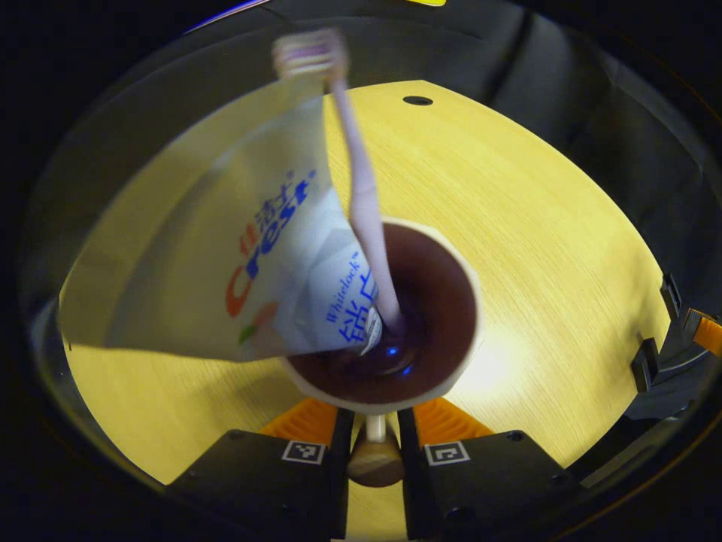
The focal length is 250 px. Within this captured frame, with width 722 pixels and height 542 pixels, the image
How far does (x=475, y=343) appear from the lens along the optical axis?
74 mm

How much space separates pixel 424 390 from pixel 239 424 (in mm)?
188

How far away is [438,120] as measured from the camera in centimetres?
28.8

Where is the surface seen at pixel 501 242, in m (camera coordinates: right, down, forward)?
(0.135, -0.033, 0.204)

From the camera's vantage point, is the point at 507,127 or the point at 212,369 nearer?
the point at 212,369

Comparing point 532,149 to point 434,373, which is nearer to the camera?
point 434,373

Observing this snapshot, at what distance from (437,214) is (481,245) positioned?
5.4 cm

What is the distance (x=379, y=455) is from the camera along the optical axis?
66mm

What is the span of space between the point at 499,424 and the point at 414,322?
146mm

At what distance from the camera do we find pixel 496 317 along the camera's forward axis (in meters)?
0.18

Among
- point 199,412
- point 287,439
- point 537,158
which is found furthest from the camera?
point 537,158

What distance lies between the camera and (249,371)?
0.562 ft

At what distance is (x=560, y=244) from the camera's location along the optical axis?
0.20 metres

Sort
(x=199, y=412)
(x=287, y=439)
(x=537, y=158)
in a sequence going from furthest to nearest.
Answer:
(x=537, y=158), (x=199, y=412), (x=287, y=439)

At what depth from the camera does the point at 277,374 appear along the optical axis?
17.0cm

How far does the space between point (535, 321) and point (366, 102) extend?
43.1cm

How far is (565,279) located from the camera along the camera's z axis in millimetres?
183

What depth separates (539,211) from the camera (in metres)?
0.22

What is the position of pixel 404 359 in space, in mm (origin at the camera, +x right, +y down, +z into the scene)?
(23, 54, 119)

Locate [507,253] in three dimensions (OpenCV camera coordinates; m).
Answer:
(0.139, -0.020, 0.199)

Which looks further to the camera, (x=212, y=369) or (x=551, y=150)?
(x=551, y=150)

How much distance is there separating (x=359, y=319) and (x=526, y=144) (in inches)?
16.77

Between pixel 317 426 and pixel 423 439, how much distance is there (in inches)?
1.78
